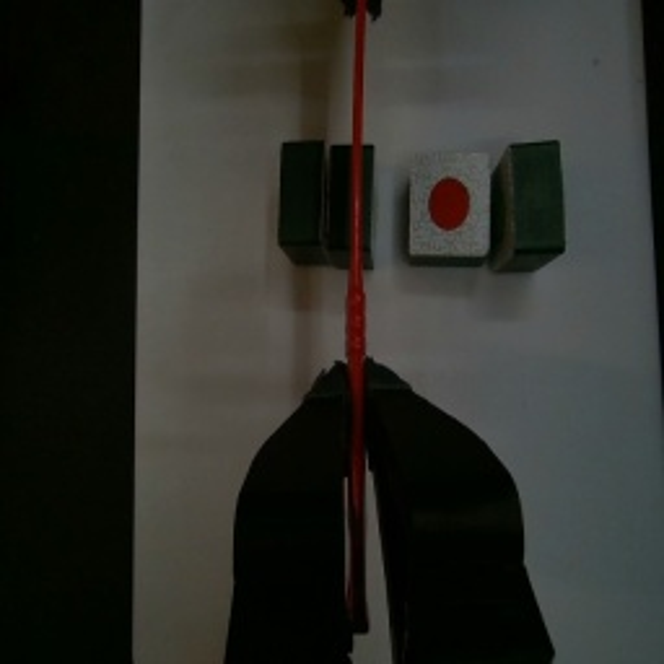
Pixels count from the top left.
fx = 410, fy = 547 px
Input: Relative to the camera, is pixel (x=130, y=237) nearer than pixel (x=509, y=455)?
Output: No.
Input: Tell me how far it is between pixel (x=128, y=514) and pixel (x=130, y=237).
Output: ~11.8 centimeters
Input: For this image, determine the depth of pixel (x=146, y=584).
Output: I'd estimate 22.1 centimeters.
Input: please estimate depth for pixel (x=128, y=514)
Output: It's about 22.4 centimeters away.
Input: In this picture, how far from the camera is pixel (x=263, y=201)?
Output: I'd say 22.4 centimeters.
